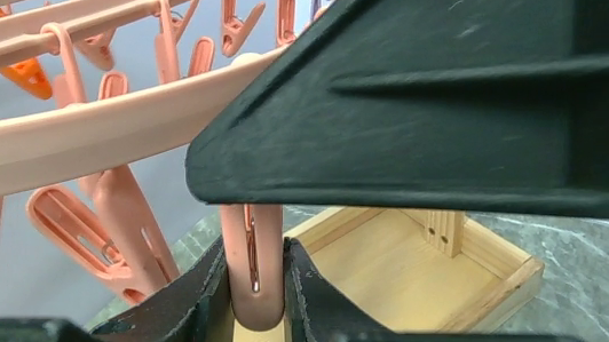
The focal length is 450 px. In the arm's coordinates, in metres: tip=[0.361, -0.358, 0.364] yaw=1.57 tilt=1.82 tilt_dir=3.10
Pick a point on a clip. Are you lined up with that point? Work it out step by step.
Clip: pixel (253, 248)
Where the gripper would land if lowered vertically: (262, 247)
Gap right in the image ≈ 0.004 m
Gap up in the image ≈ -0.026 m
Image right, in the arm's axes = (cos(yaw), sin(yaw)) = (cos(1.57), sin(1.57)) = (0.001, 1.000)
Image up, in the arm's axes = (-sin(yaw), cos(yaw)) = (-1.000, 0.001)
Move = gap right * image right + gap up * image up = 0.004 * (0.001, 1.000) + (-0.026) * (-1.000, 0.001) = (0.026, 0.004) m
Goal = tip + move = (0.361, -0.358) + (0.026, 0.004) = (0.387, -0.354) m
Distance to move = sqrt(0.026^2 + 0.004^2) = 0.026 m
Lined up (within 0.02 m)? 0.026 >= 0.02, so no
